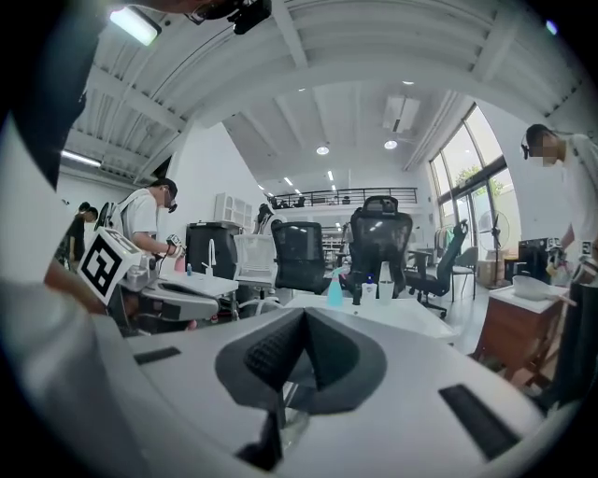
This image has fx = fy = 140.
What's the camera depth reading for the spot at (390, 162)? Roughly is fine.
5.1 m.
How far off is the spot at (393, 150) from the spot at (389, 270)? Roughly is fine.
6.4 m.
What depth does the camera see the spot at (393, 150) at? Roughly is fine.
4.9 m.
Tell me the distance between the camera and the spot at (311, 128). Roughly is fine.
4.4 m.
